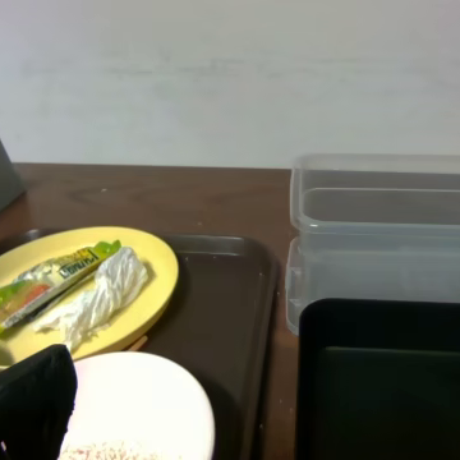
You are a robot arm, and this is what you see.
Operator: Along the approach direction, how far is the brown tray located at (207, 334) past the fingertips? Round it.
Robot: Approx. 8 in.
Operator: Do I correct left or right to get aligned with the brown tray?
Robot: Left.
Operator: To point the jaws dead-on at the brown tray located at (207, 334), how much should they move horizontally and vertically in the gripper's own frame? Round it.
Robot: 2 in left, 6 in down.
